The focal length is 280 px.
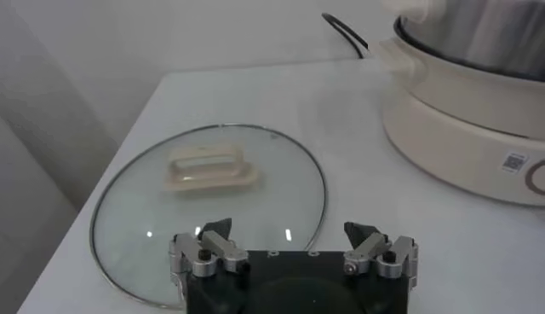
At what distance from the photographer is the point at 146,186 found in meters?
0.362

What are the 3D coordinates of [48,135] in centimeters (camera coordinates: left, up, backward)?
(58.7, 5.9, -71.9)

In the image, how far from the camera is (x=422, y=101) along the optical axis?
32.7 centimetres

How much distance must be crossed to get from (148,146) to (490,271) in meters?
0.456

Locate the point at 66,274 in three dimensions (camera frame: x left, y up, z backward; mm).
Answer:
(210, -117, -280)

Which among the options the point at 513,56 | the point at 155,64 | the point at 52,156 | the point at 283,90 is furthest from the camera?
the point at 52,156

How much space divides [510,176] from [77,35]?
0.765m

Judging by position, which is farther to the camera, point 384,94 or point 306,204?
point 384,94

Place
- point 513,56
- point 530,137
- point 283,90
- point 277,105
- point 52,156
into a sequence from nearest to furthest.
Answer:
point 513,56
point 530,137
point 277,105
point 283,90
point 52,156

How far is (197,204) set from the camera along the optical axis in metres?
0.335

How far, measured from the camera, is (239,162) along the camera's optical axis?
1.061ft

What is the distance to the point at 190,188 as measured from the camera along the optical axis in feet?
1.063

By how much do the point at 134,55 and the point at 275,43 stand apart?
1.015 feet

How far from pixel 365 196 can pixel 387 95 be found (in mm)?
258

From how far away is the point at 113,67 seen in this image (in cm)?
62.2

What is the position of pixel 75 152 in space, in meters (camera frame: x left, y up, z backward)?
(0.543, 0.016, -0.759)

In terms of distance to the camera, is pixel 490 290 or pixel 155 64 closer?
pixel 490 290

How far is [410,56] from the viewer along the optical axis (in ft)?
1.021

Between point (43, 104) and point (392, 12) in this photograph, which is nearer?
point (392, 12)

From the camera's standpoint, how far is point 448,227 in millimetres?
302

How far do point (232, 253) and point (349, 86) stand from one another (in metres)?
0.473

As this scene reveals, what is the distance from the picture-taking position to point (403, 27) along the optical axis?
1.131 ft

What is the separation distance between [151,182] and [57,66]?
463mm
